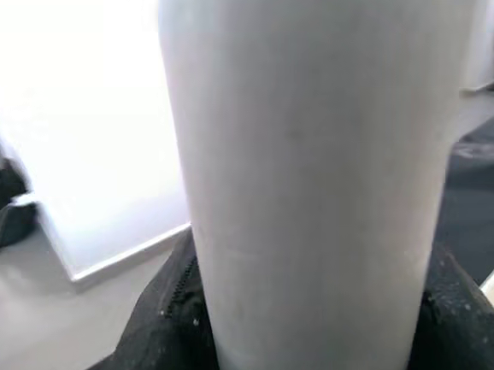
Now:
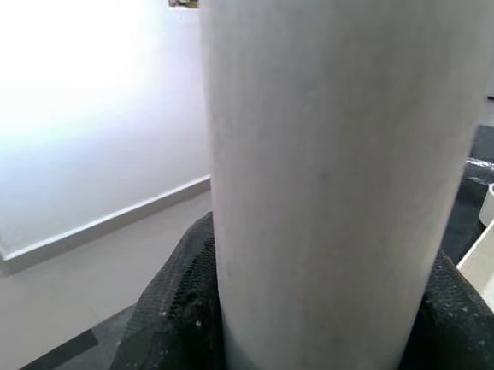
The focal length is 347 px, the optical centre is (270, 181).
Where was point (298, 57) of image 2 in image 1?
out of view
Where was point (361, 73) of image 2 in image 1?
out of view
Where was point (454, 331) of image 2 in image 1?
on the gripper
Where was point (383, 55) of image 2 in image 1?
out of view
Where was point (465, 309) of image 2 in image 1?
on the gripper
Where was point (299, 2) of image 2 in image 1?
out of view
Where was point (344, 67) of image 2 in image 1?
out of view
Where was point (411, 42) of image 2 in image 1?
out of view
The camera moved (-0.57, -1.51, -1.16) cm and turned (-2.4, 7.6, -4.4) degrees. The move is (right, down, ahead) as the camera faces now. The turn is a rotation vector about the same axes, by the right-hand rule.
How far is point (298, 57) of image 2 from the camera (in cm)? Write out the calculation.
Same point in image 1: out of view, so can't triangulate
Depth by eye: about 4.8 cm
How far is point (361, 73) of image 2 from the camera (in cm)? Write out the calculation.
Same point in image 1: out of view, so can't triangulate
Depth by eye: about 4.7 cm
